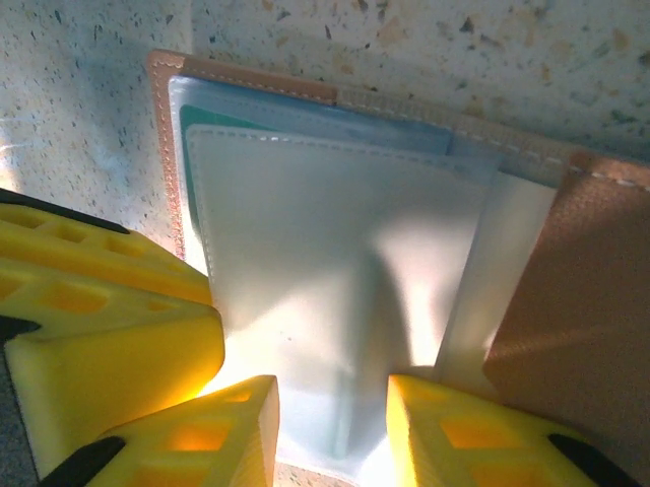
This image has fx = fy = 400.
Operator: I need the actual distance from the spot at pixel column 475, row 174 to the spot at pixel column 42, row 191, not the on-screen one.
Robot: 24 centimeters
Operator: Can you tell me which is farther away, the spot at pixel column 42, row 191 or the spot at pixel column 475, row 174?
Robot: The spot at pixel column 42, row 191
Operator: The spot at pixel column 540, row 207 is how far from the camera?
Robot: 6 centimeters
Operator: How distant is the spot at pixel column 344, row 147 from the spot at pixel column 540, row 207?
Robot: 3 centimeters
Operator: What's the z-distance of the spot at pixel column 269, row 108 from the camera?
Robot: 8 centimeters
Operator: Tell me the distance from the viewpoint to the spot at pixel column 58, row 52.
Robot: 15 centimeters
Operator: Say the depth of the spot at pixel column 344, row 147.
Robot: 7 centimeters
Operator: Measure the straight-line distance from the spot at pixel column 23, row 271 to the spot at pixel column 58, row 52.
Robot: 12 centimeters
